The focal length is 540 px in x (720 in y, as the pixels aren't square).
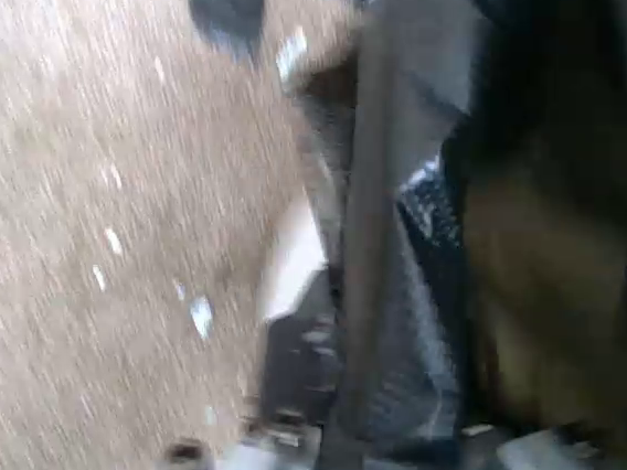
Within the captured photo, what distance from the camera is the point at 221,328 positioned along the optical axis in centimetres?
33.2

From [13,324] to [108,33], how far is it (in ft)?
0.46

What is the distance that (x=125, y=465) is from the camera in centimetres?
30.7

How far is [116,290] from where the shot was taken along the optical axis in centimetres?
31.5

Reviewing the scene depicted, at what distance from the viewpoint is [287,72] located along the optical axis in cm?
36.7

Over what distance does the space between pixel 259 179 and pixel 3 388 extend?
6.82 inches

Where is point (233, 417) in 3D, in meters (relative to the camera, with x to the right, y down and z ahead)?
(-0.049, 0.085, 0.331)

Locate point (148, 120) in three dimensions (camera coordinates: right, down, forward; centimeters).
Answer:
(-10.1, -5.2, 33.3)

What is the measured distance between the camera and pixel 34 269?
11.94 inches

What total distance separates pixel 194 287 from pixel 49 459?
0.353ft

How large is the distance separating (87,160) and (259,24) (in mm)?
129

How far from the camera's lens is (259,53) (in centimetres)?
36.1

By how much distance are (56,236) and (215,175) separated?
0.10 meters

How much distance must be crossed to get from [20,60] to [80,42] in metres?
0.03

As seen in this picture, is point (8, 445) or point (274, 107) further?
point (274, 107)

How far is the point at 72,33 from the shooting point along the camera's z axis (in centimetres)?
32.4

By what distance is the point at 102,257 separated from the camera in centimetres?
31.5

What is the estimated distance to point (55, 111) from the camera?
12.44 inches

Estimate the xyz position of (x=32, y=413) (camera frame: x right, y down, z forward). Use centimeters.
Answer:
(-15.5, 7.4, 29.5)
